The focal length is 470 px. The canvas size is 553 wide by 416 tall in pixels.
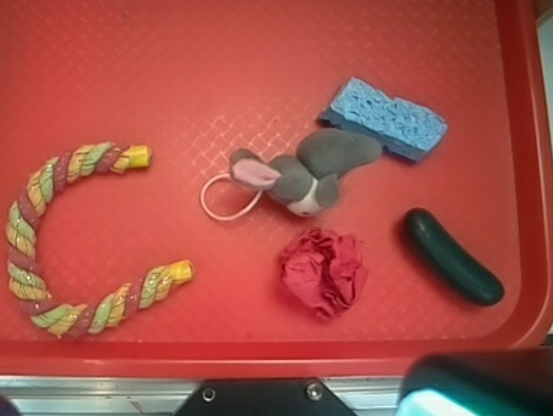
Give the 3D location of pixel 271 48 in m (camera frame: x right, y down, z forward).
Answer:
(-0.003, -0.103, 0.311)

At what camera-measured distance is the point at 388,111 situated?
0.291 metres

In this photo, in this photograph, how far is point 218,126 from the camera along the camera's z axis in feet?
0.987

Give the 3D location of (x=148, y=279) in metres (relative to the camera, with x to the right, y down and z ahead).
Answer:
(-0.076, 0.042, 0.274)

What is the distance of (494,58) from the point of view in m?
0.325

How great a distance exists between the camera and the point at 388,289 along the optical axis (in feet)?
0.980

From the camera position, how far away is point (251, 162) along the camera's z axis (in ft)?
0.844

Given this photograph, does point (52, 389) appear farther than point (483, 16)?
No

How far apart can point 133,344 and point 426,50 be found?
264 millimetres

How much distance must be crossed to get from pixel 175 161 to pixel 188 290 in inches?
3.19

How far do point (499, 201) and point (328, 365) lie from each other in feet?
0.499

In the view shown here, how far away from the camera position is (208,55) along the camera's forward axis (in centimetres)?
30.6

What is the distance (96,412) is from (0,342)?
0.242ft

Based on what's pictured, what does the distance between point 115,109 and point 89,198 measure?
5.9cm

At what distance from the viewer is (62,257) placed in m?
0.279

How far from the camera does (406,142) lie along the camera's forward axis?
0.289 m

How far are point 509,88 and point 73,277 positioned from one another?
0.305 metres

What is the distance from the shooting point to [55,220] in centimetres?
28.1

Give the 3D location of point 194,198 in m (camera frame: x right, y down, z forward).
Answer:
(-0.051, -0.006, 0.293)
